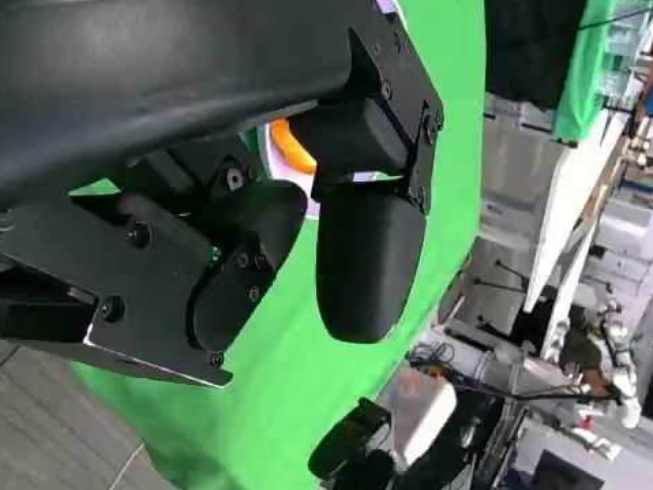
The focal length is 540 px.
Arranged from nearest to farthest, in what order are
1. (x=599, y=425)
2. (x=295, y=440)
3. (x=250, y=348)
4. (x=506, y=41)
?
(x=250, y=348) → (x=295, y=440) → (x=506, y=41) → (x=599, y=425)

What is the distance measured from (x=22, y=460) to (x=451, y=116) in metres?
1.222

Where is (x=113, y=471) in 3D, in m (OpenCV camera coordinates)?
(-0.582, 0.625, 1.522)

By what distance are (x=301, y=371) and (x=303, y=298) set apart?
9.4cm

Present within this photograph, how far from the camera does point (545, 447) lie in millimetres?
3274

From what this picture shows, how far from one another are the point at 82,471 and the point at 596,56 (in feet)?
5.054

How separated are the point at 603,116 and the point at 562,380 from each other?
2.170 metres

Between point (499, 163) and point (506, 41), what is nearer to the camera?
point (506, 41)

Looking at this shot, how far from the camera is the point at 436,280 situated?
2.826 feet

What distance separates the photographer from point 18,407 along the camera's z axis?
1220 millimetres

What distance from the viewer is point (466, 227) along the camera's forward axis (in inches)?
35.84

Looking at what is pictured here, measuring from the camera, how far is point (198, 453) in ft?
1.519

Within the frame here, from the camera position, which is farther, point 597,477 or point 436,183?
point 597,477

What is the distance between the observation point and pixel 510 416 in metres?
3.267

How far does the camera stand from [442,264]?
864 millimetres

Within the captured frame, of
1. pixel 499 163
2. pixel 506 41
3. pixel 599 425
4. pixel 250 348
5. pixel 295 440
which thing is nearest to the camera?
pixel 250 348

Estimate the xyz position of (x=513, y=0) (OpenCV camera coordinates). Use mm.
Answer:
(351, -461, 974)

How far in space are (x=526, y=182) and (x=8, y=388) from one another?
4.438 ft

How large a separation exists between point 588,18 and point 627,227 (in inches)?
154.62

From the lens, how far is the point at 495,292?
421.7 centimetres

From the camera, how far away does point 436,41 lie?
59.0 centimetres

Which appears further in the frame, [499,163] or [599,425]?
[599,425]

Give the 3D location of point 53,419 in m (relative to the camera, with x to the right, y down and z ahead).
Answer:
(-0.638, 0.411, 1.305)
